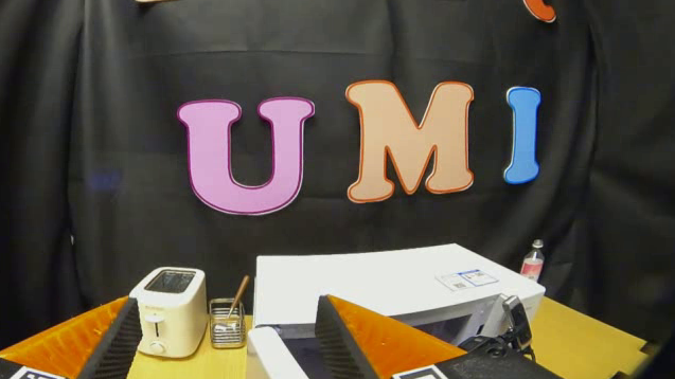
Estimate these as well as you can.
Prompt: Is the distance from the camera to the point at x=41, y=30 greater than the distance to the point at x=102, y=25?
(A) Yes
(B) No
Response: (B)

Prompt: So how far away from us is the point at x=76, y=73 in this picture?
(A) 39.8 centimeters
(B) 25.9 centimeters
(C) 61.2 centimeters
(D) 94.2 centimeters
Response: (C)

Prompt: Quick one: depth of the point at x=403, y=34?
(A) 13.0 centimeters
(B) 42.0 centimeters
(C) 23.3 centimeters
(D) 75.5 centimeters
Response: (D)

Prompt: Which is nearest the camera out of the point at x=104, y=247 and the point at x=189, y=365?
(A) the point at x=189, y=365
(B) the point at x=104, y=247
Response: (A)

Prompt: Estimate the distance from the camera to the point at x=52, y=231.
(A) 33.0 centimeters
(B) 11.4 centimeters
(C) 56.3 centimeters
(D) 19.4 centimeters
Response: (C)

